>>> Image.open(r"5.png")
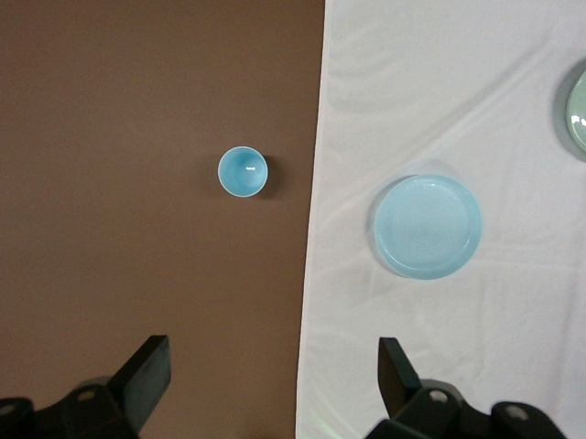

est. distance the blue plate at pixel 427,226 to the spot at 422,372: 0.275 m
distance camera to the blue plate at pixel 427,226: 0.616 m
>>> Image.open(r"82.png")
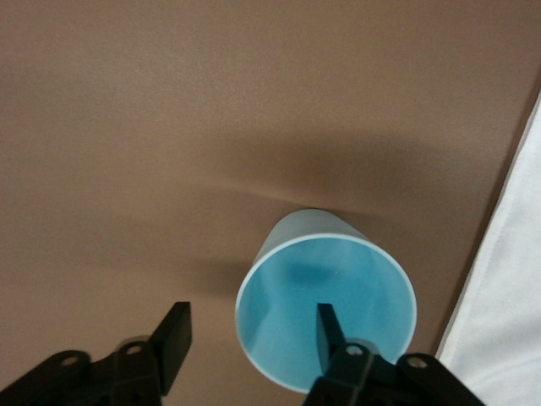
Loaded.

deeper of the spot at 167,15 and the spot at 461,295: the spot at 461,295
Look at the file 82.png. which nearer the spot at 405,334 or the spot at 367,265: the spot at 405,334
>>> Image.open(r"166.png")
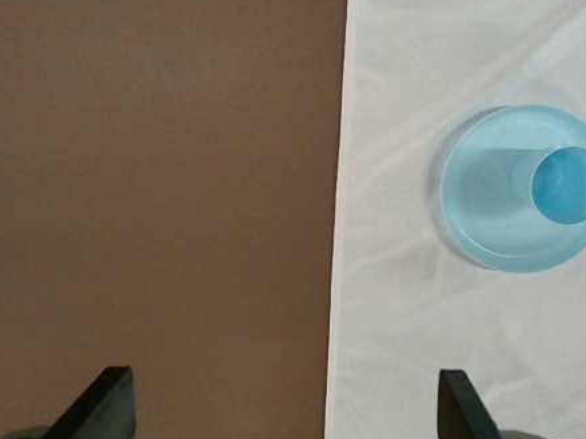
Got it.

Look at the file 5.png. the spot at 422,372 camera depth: 0.655 m
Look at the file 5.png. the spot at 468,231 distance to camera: 0.614 m
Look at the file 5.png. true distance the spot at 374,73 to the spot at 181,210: 0.409 m
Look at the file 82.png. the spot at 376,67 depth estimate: 0.191 m
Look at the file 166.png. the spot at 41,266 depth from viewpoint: 0.626 m
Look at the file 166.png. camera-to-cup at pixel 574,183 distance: 0.504 m
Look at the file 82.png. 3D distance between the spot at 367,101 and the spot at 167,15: 0.126 m
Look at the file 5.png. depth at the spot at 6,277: 0.660 m
